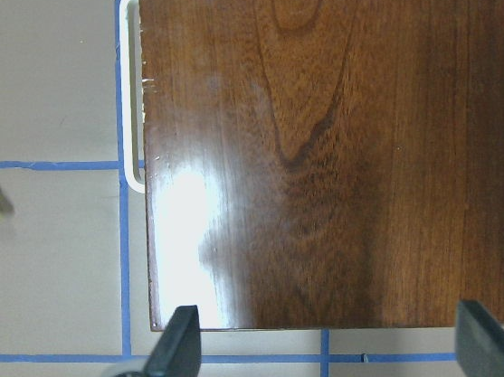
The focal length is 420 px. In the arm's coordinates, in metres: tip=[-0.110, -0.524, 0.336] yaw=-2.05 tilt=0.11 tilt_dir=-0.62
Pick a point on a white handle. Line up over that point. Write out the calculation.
White handle: at (129, 1)
Spot straight below the gripper: (308, 242)
Offset right in the picture ~ -0.147 m
Offset up in the picture ~ 0.195 m
Picture right, in the arm's axes = (cos(yaw), sin(yaw)) = (cos(-2.05), sin(-2.05)) = (-0.461, -0.887)
Picture up, in the arm's axes = (-sin(yaw), cos(yaw)) = (0.887, -0.461)
Move = offset right * picture right + offset up * picture up = -0.147 * (-0.461, -0.887) + 0.195 * (0.887, -0.461) = (0.241, 0.040) m
Target = tip + move = (-0.110, -0.524) + (0.241, 0.040) = (0.131, -0.484) m
Distance to move = sqrt(0.241**2 + 0.040**2) = 0.244 m
Lined up before the move (within 0.02 m)? 0.244 >= 0.02, so no
